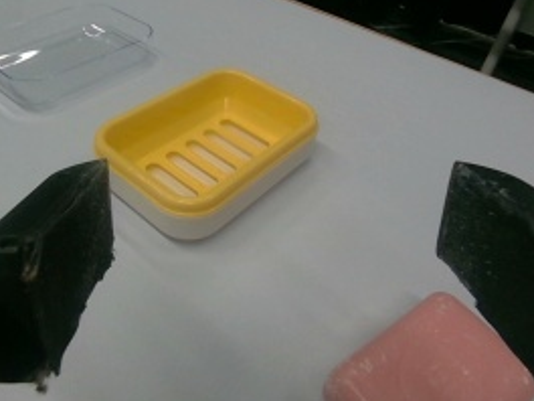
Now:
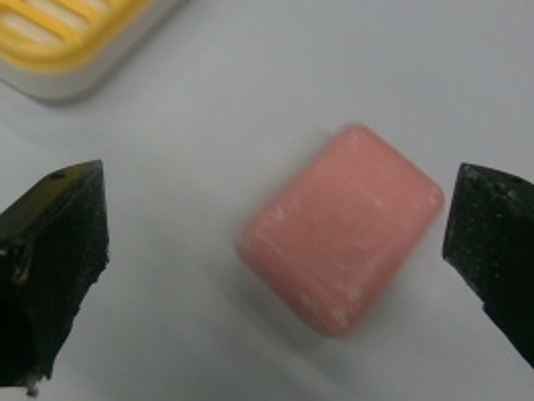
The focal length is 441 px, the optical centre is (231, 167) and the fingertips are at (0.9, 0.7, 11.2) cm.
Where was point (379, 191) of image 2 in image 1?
[466, 360]
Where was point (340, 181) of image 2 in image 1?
[427, 344]
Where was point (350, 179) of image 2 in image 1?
[437, 343]
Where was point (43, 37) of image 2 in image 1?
[182, 190]
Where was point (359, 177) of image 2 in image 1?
[446, 343]
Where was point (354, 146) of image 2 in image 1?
[442, 313]
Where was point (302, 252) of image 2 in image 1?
out of view
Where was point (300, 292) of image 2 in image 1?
out of view
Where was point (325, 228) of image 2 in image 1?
[411, 387]
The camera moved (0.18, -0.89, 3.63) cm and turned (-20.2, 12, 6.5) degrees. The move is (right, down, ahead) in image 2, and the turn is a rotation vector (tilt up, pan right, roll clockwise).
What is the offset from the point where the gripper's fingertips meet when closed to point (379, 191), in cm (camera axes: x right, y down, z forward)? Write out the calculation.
In image 1: (466, 360)
Lens distortion: small, but there's too little parallax to triangulate reliably
Estimated depth ≈ 17.3 cm
Right of the camera = (x - centre x) · depth / focal length = (379 - 231) · 17.3 / 441 = 5.8 cm
Down from the camera = (y - centre y) · depth / focal length = (191 - 167) · 17.3 / 441 = 0.9 cm
Offset = (right, down, depth) - fingertips = (5.8, 0.9, 17.3) - (0.9, 0.7, 11.2) = (4.9, 0.2, 6.1) cm
Between the fingers? no
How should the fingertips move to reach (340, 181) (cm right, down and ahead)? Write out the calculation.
In image 1: (427, 344)
Lens distortion: small, but there's too little parallax to triangulate reliably
Estimated depth ≈ 17.3 cm
Right of the camera = (x - centre x) · depth / focal length = (340 - 231) · 17.3 / 441 = 4.3 cm
Down from the camera = (y - centre y) · depth / focal length = (181 - 167) · 17.3 / 441 = 0.5 cm
Offset = (right, down, depth) - fingertips = (4.3, 0.5, 17.3) - (0.9, 0.7, 11.2) = (3.4, -0.2, 6.1) cm
Between the fingers? no
